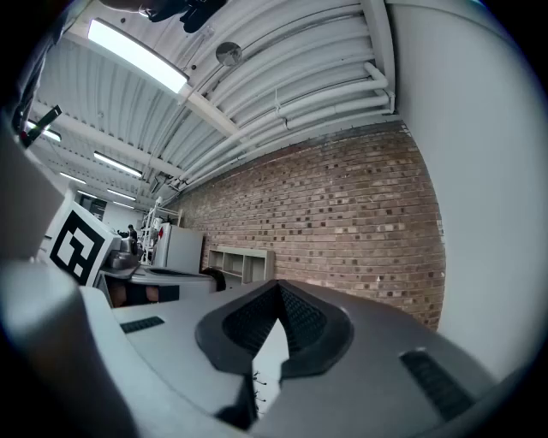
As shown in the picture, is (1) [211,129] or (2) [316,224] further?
(1) [211,129]

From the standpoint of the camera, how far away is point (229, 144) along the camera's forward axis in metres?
1.402

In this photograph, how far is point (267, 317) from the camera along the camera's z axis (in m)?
0.086

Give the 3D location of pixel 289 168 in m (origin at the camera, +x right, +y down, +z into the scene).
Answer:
(0.149, -0.544, 1.339)

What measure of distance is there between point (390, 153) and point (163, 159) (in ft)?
12.189

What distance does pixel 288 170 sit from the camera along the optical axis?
1345mm

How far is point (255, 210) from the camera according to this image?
1.439 metres

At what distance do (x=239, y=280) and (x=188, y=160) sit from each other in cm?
244.9

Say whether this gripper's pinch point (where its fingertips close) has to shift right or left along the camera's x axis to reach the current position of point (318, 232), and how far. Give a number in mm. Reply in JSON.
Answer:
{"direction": "right", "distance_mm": 355}

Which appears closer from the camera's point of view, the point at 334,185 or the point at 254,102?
the point at 334,185

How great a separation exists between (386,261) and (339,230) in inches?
16.11

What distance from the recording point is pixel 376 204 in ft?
2.739

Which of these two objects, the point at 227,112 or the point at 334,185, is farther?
the point at 227,112

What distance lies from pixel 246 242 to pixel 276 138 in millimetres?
1229

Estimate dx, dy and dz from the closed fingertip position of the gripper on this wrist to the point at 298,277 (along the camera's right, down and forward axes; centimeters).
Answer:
(19.2, 43.6, 90.5)

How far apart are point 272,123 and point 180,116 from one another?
140.1cm

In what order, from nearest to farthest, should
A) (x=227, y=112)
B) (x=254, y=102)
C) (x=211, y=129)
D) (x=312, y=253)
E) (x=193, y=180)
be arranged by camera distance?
(x=312, y=253), (x=254, y=102), (x=227, y=112), (x=211, y=129), (x=193, y=180)

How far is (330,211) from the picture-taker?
39.69 inches

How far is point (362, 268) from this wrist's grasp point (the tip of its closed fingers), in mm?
969

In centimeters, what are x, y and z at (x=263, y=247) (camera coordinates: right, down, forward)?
(-12.6, 28.9, 126.5)

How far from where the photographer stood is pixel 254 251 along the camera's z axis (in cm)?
114.3

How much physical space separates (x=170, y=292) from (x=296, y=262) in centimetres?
103.1

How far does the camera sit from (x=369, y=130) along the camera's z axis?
0.963 meters

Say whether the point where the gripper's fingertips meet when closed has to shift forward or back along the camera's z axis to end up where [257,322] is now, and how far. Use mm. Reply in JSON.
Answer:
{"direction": "back", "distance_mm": 32}

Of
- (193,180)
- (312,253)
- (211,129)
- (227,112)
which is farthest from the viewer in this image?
(193,180)

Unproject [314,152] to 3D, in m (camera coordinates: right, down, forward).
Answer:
(0.399, -0.681, 1.228)

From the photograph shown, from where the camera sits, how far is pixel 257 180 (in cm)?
155.0
